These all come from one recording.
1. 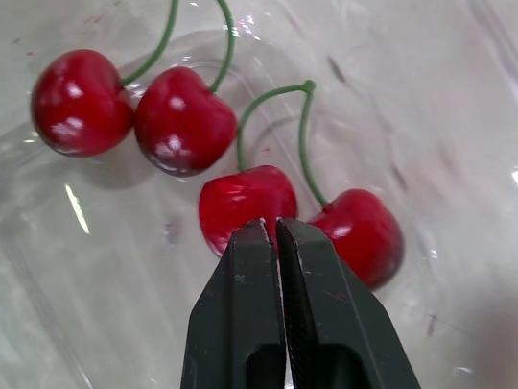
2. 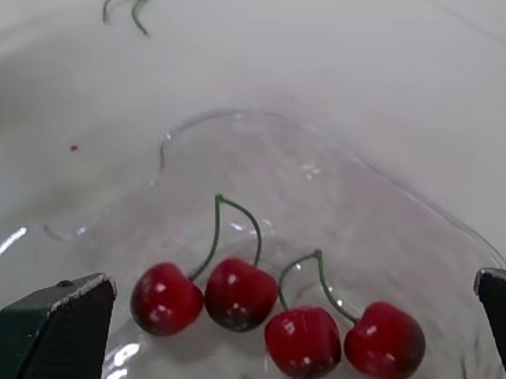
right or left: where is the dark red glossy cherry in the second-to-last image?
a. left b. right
a
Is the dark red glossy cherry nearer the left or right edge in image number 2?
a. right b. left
a
